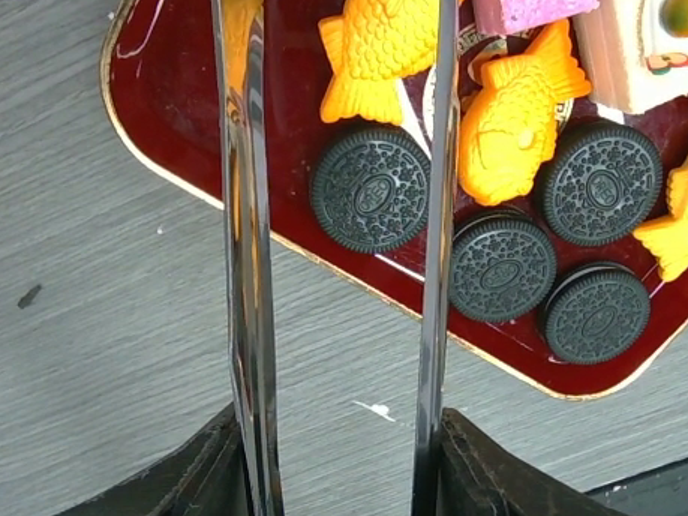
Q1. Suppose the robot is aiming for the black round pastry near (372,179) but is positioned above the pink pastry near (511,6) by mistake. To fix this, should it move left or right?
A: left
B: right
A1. A

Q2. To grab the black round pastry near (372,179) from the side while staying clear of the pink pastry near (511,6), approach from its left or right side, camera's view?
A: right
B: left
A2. B

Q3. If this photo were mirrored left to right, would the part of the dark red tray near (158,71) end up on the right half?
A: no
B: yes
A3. B

